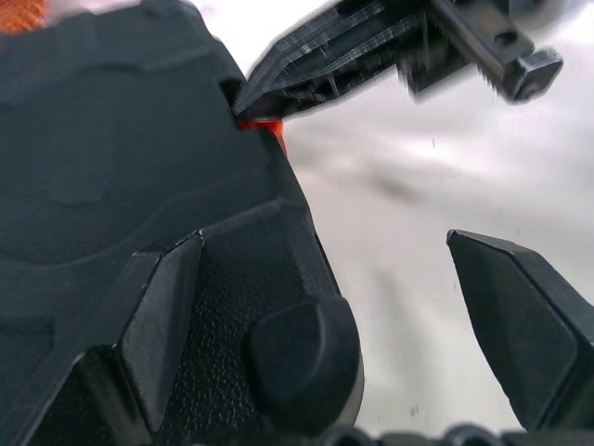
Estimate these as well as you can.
the point at (83, 229) camera range - 11 centimetres.
distance between the point at (274, 387) and the point at (83, 229) - 8 centimetres.
the point at (479, 320) range from camera - 9 centimetres.
depth at the point at (140, 183) - 12 centimetres.
